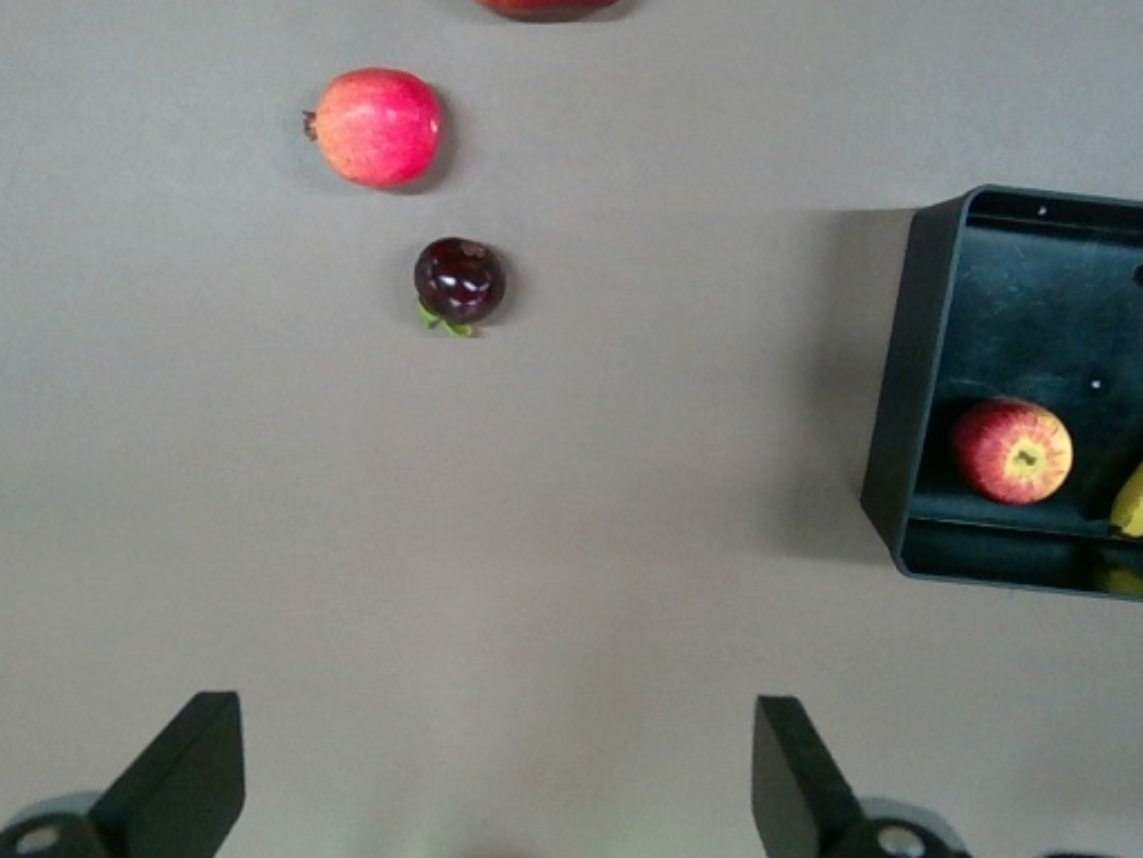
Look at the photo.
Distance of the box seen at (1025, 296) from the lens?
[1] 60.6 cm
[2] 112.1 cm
[1] 60.6 cm
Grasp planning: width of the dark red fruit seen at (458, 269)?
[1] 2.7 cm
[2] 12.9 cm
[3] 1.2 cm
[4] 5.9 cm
[4] 5.9 cm
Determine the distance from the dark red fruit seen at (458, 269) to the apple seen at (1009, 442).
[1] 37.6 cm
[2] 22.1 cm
[1] 37.6 cm
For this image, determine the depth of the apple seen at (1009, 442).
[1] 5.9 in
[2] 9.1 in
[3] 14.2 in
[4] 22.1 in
[4] 22.1 in
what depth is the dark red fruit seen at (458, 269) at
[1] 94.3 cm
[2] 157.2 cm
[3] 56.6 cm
[3] 56.6 cm
